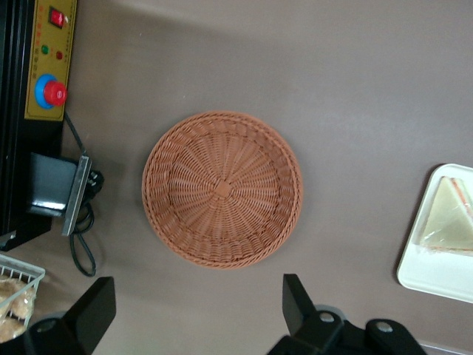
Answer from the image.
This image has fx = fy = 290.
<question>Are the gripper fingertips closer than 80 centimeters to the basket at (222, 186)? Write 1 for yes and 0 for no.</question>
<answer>1</answer>
